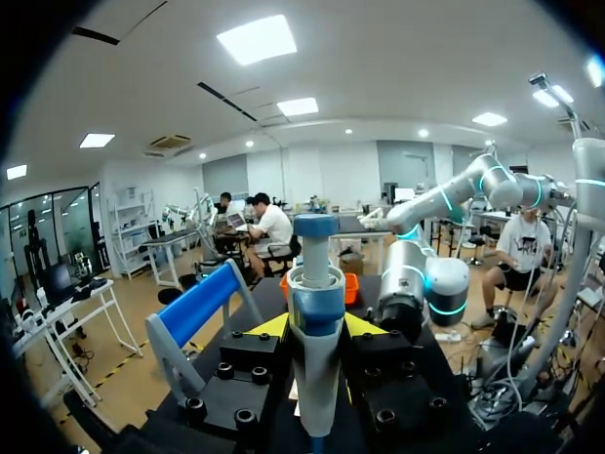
[request] Which is farther from the spot the photo was taken from, pixel (172,140) or the pipette at pixel (314,385)?
A) the pipette at pixel (314,385) B) pixel (172,140)
[reply] B)
[request] What depth would a depth sensor at the camera report for pixel (357,177)?
A) 532cm B) 900cm C) 2574cm D) 1522cm
[reply] A)
[request] Distance of pixel (431,355) relative to the pipette at pixel (314,385)?
A) 8cm B) 52cm C) 15cm D) 28cm
[reply] B)
[request] How far does pixel (420,136) lie from the point of view of this shot?
A) 227cm B) 823cm C) 433cm D) 1565cm
[reply] C)
[request] Is pixel (215,213) or pixel (164,107) the nearer one?
A) pixel (164,107) B) pixel (215,213)
[reply] A)
